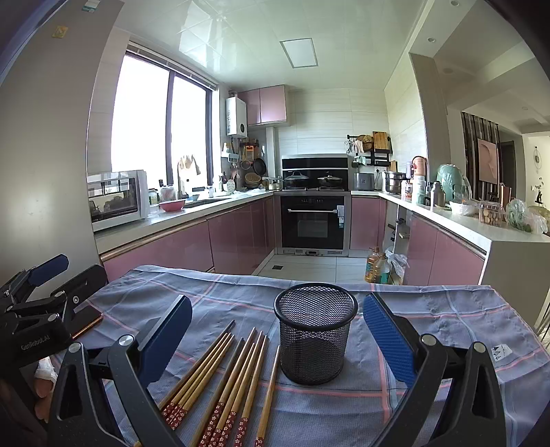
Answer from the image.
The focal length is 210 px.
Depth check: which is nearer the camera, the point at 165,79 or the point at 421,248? Should be the point at 421,248.
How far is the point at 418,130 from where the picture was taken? The camera is 1.42 metres from the point at 418,130.
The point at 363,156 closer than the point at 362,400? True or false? False
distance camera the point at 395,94 That's 1.80 metres.
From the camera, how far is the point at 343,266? 2.24 metres, roughly.
